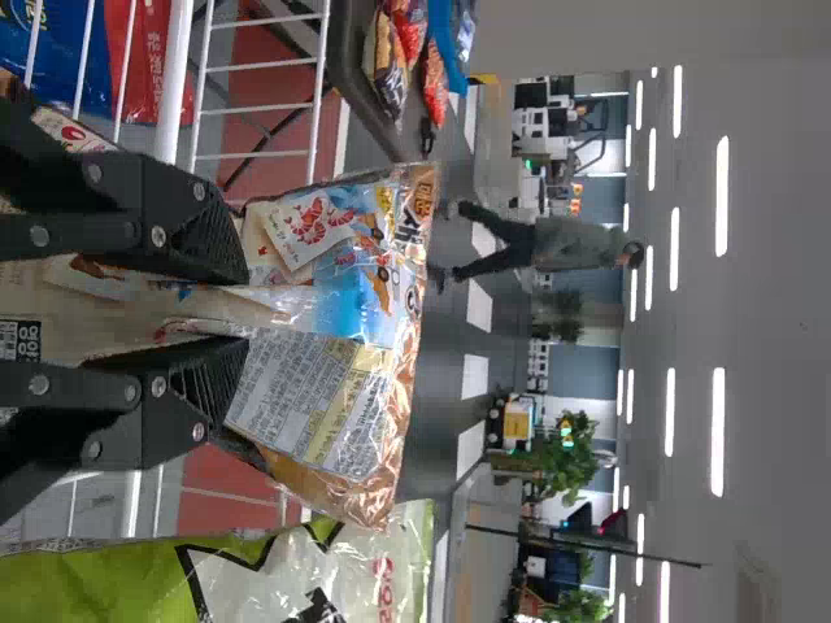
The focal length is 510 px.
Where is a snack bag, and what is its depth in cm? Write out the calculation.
Pixel: (436, 96)
Opposite edges: (436, 47), (436, 125)
Span in pixels = 125 - 47 = 78 px
Actual span ≈ 20.4 cm
Distance from the camera = focal length · actual span / span in pixels = 510 · 20.4 / 78 = 133.4 cm
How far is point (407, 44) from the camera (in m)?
1.083
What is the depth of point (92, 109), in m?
0.302
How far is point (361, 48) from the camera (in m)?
0.990
